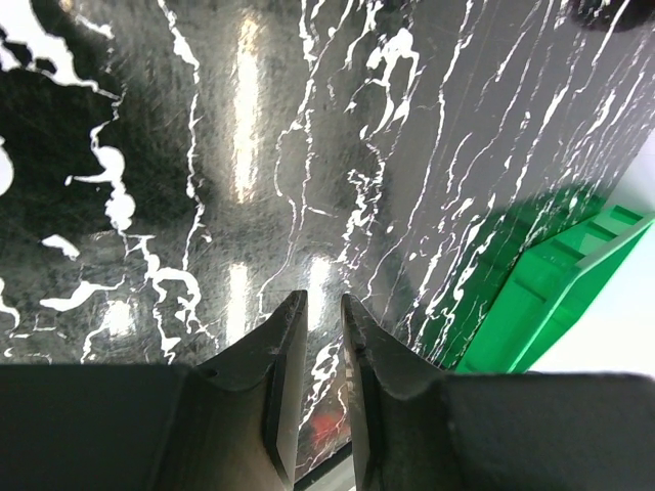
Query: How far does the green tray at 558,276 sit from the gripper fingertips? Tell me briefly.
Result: Right now, the green tray at 558,276 is 14.5 in from the gripper tips.
